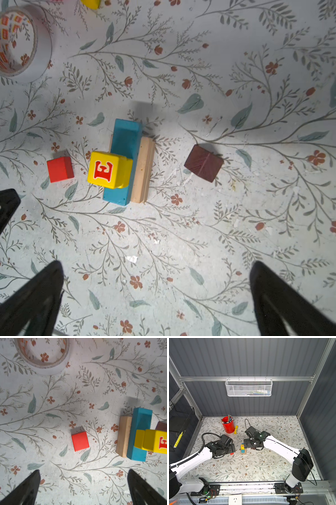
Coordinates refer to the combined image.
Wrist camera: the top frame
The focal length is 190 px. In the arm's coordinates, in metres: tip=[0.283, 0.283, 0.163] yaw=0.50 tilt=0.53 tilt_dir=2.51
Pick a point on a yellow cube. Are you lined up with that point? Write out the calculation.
Yellow cube: pixel (108, 170)
Going straight down, the gripper lands at: (184, 207)
Offset right in the picture ≈ -0.061 m
Offset up in the picture ≈ 0.047 m
Picture right, in the arm's axes = (cos(yaw), sin(yaw)) = (cos(0.50), sin(0.50)) = (0.878, 0.479)
Picture up, in the arm's axes = (-sin(yaw), cos(yaw)) = (-0.479, 0.878)
Move = offset right × picture right + offset up × picture up = -0.061 × (0.878, 0.479) + 0.047 × (-0.479, 0.878) = (-0.076, 0.012) m
New position = tip + move = (0.283, 0.283) + (-0.076, 0.012) = (0.207, 0.295) m
Distance to move = √((-0.076)² + 0.012²) = 0.077 m
Lined up (within 0.02 m)? 0.077 ≥ 0.02, so no
